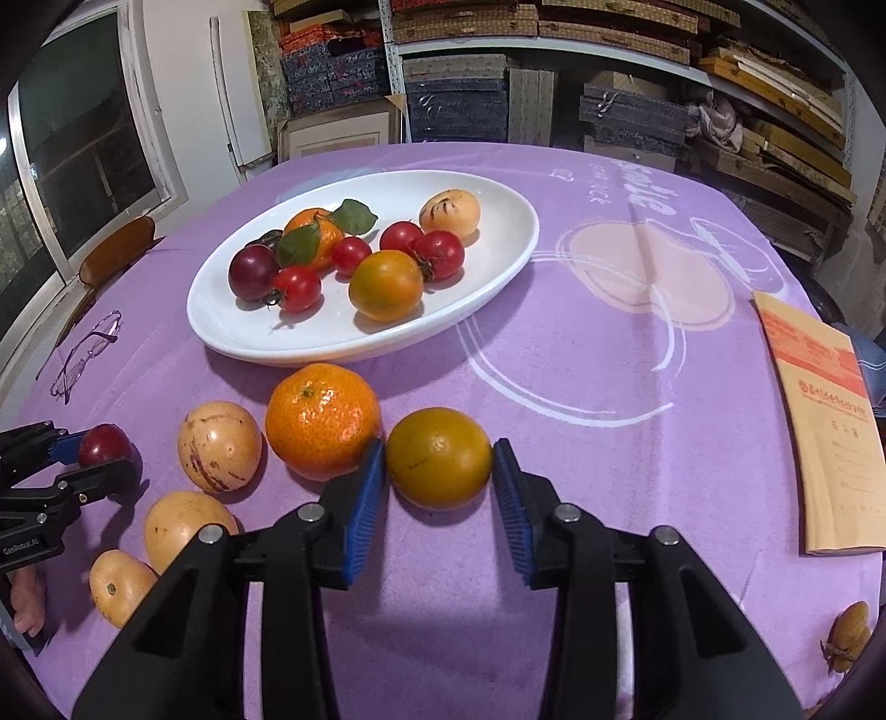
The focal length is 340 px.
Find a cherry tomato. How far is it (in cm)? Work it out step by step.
Position in the image: (349, 251)
Edge pixels: (335, 268), (362, 239)
Apparent span = sqrt((362 - 335)^2 + (268 - 239)^2) = 40 px
Actual span ≈ 2.6 cm
Depth = focal length * actual span / apparent span = 340 * 2.6 / 40 = 22.1 cm
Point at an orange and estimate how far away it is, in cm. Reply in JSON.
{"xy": [324, 414], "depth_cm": 11.6}
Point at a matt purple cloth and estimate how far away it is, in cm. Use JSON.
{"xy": [438, 633], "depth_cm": 9.3}
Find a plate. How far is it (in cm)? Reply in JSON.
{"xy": [253, 333], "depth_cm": 19.5}
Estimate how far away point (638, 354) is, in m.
0.168
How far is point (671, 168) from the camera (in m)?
0.853
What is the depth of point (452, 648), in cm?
8.9
